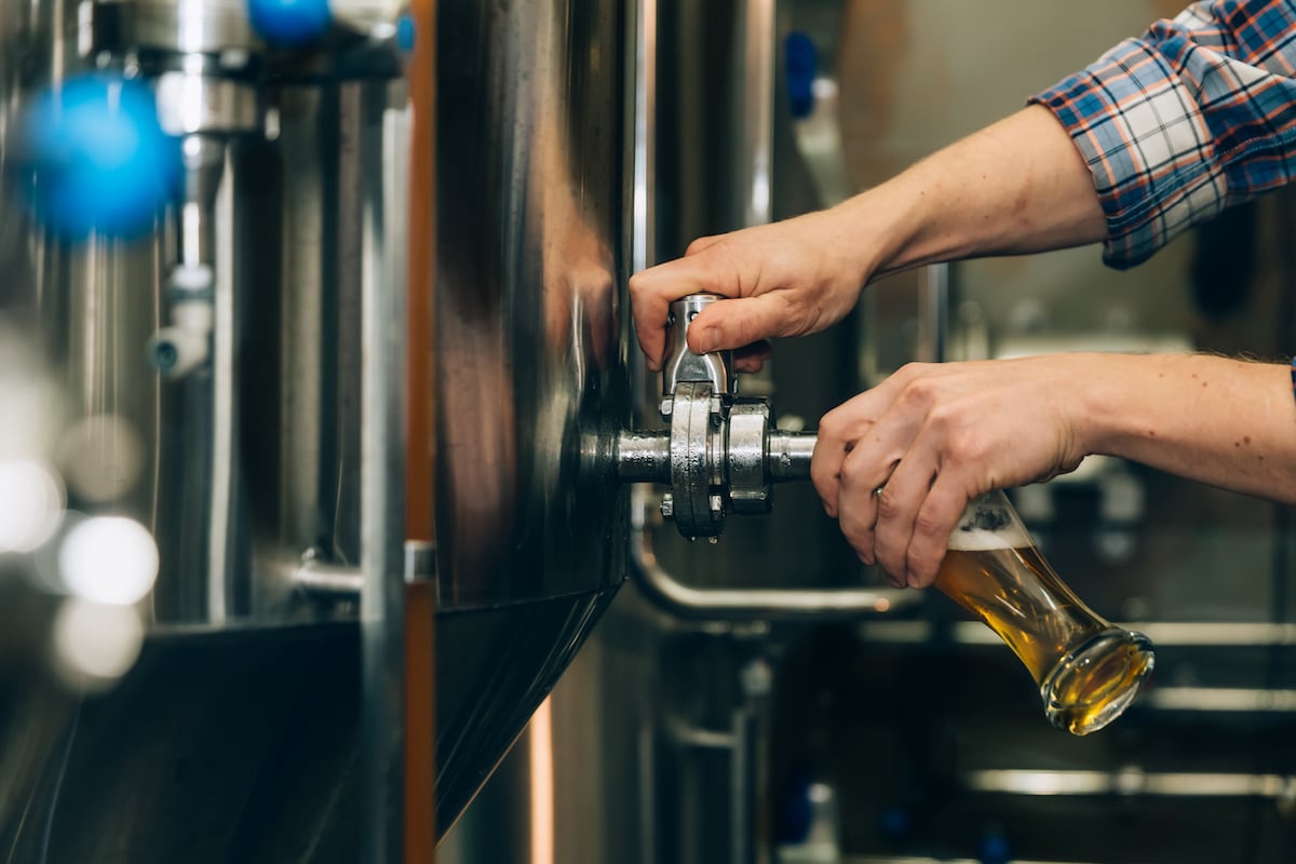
Depth estimate for the beer glass @ 1042,619, please. In cm, please.
Roughly 92.6cm from the viewpoint.
Depth estimate for the shirt cuff @ 1138,148, please. In cm, please.
Roughly 111.8cm from the viewpoint.
Depth estimate for pixel 877,512, please. In cm, please.
Roughly 96.3cm from the viewpoint.
Depth estimate for pixel 300,733, please. In cm, please.
Roughly 85.5cm from the viewpoint.
Depth estimate for pixel 1150,132, please. In cm, please.
Roughly 111.6cm from the viewpoint.
Depth estimate for pixel 534,157, please. In cm, please.
Roughly 89.5cm from the viewpoint.
